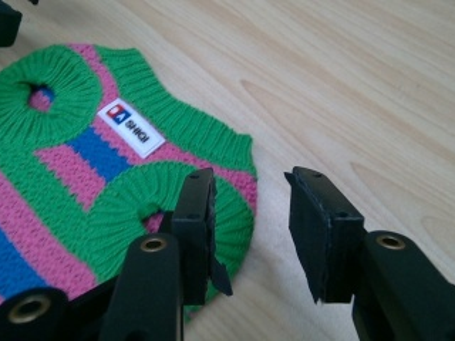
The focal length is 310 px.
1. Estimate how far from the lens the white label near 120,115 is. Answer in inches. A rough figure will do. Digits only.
6
